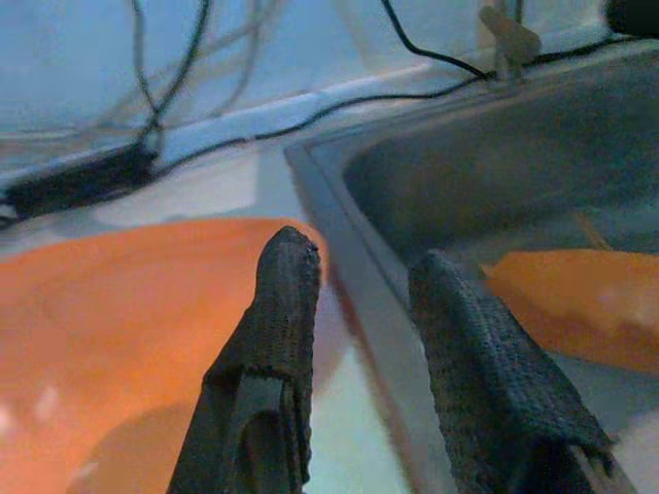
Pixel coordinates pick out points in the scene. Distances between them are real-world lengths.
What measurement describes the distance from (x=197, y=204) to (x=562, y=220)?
16.37 inches

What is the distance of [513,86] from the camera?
0.45 metres

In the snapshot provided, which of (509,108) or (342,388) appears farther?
(509,108)

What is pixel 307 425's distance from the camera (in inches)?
2.70

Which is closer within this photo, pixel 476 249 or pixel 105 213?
pixel 105 213

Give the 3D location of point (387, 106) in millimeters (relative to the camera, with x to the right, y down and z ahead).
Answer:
(66, -170, 482)

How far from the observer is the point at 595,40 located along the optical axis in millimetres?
514

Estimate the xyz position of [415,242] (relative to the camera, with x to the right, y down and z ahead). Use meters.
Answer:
(0.091, -0.011, 0.448)

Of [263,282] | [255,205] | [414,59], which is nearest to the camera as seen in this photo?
[263,282]

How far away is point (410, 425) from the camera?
0.12m

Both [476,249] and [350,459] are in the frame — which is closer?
[350,459]

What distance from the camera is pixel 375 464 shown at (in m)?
0.12

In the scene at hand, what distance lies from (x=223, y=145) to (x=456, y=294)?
0.43 meters

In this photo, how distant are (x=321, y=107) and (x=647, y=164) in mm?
381

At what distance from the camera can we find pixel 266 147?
447 millimetres

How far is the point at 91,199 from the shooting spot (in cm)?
40.9

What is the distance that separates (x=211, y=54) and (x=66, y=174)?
7.47 inches

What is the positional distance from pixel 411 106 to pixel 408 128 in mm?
63

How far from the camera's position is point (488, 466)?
0.06 metres

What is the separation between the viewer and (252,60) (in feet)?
1.47

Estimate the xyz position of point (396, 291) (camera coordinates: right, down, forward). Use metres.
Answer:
(0.029, 0.017, 0.185)

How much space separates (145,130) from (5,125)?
0.14m

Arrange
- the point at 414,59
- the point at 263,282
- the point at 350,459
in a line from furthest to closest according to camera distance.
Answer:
the point at 414,59 → the point at 350,459 → the point at 263,282
